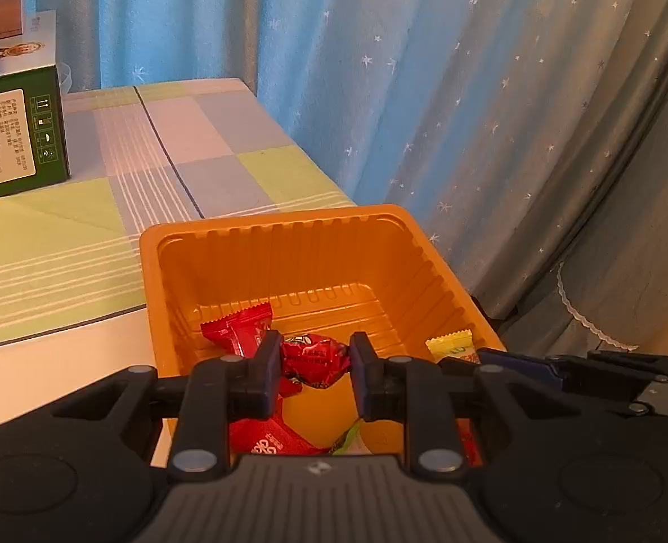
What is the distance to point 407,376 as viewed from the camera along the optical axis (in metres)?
0.099

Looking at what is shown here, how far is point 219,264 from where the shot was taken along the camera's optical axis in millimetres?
298

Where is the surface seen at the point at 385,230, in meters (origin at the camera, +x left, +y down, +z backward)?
(-0.043, -0.033, -0.348)

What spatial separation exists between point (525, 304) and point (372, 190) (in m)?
0.718

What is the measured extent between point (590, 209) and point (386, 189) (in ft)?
2.086

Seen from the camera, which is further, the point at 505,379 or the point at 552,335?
the point at 552,335

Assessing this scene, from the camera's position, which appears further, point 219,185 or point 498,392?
point 219,185

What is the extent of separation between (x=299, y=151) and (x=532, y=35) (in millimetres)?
634

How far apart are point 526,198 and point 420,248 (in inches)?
30.52

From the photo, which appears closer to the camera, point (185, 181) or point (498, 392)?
point (498, 392)

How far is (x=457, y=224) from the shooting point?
1.111 m

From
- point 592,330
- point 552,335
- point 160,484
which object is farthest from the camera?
point 552,335

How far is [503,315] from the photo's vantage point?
142.4cm

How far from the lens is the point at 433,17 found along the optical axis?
661 mm

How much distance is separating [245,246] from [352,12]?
54.8cm

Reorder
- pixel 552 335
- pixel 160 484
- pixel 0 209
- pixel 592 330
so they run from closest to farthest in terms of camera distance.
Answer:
pixel 160 484
pixel 0 209
pixel 592 330
pixel 552 335

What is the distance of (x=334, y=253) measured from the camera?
340mm

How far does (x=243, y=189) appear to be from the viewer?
16.51 inches

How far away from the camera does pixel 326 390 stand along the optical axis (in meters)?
0.294

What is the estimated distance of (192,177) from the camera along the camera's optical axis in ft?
1.360

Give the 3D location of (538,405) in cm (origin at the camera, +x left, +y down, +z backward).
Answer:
(-4.6, 3.1, -8.4)

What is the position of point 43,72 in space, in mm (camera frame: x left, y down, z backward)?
(255, -170, -275)

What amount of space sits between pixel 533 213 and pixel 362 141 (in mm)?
621
